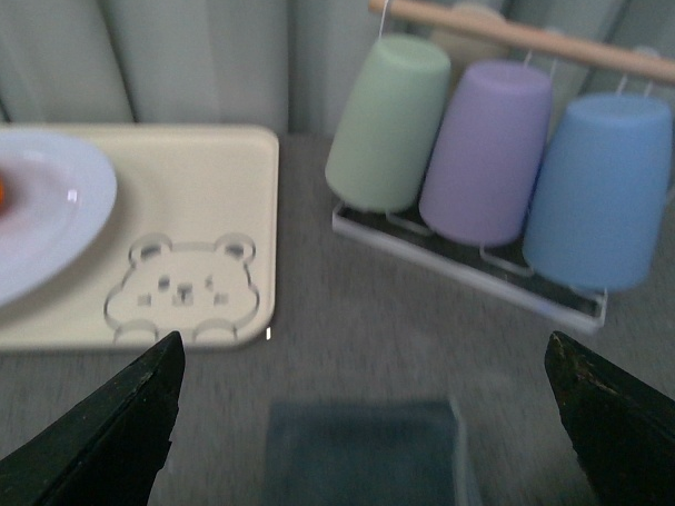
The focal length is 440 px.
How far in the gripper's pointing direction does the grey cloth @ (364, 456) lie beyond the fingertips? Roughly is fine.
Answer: About 8 centimetres
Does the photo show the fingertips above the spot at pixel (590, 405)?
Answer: Yes
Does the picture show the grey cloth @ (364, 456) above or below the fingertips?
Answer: Below
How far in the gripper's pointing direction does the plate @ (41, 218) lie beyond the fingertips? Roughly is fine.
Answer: About 28 centimetres
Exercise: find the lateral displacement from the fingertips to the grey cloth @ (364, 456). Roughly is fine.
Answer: 2 centimetres to the right
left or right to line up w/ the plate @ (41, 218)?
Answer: Left
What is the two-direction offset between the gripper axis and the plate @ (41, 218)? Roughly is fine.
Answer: 26 centimetres to the left, then 11 centimetres down
